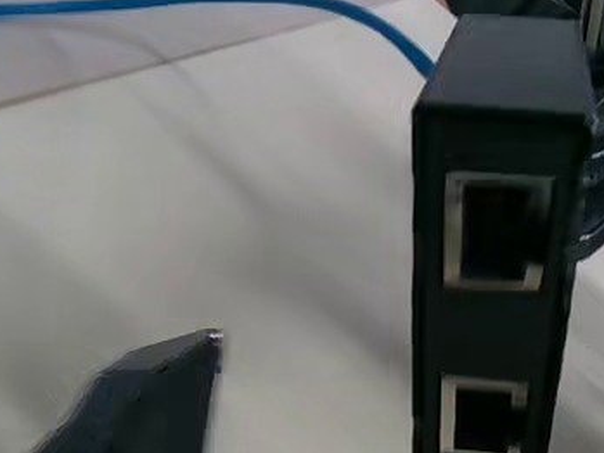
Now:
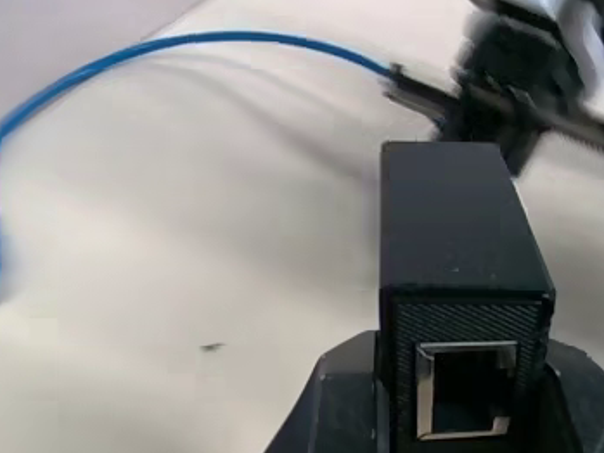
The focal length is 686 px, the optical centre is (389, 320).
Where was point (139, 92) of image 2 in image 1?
[194, 94]
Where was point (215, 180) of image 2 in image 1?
[242, 200]
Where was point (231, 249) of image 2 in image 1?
[239, 270]
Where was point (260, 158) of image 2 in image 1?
[289, 193]
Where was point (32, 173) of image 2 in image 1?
[71, 135]
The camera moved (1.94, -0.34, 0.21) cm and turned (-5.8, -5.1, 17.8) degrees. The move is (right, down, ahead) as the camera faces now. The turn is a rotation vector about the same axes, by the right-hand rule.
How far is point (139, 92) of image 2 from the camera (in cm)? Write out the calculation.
In image 1: (194, 94)
Lens distortion: small
Corrected for the turn = (194, 94) rotated by (5.8, 5.1, -17.8) degrees = (182, 85)
Shift in x = 182 − 139 = 43 px
Pixels from centre = 182 − 389 = -207 px
Depth = (focal length × move right − pixels from centre × move ahead) / shift = (686 × 1.94 − (-207) × 0.21) / 43 = (1330.84 − (-43.47)) / 43 = 1374.31 / 43 = 32.0 cm
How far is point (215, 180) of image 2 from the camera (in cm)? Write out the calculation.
In image 1: (242, 200)
Lens distortion: small
Corrected for the turn = (242, 200) rotated by (5.8, 5.1, -17.8) degrees = (261, 173)
Shift in x = 261 − 215 = 46 px
Pixels from centre = 261 − 389 = -128 px
Depth = (focal length × move right − pixels from centre × move ahead) / shift = (686 × 1.94 − (-128) × 0.21) / 46 = (1330.84 − (-26.88)) / 46 = 1357.72 / 46 = 29.5 cm
